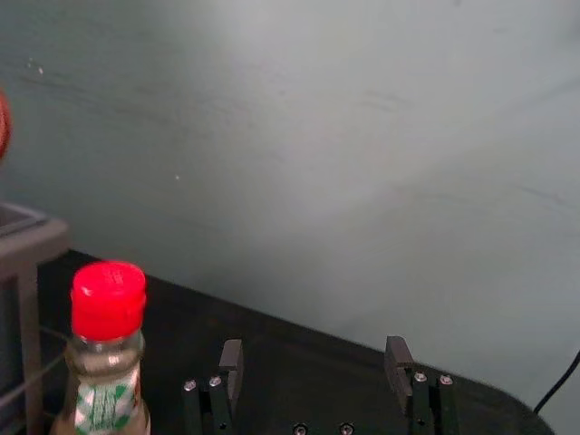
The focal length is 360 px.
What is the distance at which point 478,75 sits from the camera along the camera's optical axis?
56.8 cm

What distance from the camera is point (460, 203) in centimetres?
63.3

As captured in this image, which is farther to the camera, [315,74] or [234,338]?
[315,74]

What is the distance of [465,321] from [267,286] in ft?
1.32

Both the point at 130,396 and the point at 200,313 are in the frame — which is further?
the point at 200,313

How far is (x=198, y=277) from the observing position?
78.8cm

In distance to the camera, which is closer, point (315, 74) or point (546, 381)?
point (315, 74)

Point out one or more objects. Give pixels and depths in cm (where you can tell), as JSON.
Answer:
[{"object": "bottle", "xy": [107, 304], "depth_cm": 15.6}, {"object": "thin cable", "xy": [557, 385]}]

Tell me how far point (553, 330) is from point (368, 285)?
13.82 inches

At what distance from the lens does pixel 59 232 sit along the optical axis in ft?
0.59

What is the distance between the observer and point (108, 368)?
16.4 centimetres

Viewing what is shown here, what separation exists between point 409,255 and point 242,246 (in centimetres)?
33.3

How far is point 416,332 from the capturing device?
725mm

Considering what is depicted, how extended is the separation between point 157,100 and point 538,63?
65.7 cm

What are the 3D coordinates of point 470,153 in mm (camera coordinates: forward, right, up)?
(606, 310, 111)

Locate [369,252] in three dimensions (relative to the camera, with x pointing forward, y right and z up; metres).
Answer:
(0.695, 0.156, -0.066)

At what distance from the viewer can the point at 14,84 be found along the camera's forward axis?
741 mm

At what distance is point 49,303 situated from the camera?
1.191ft
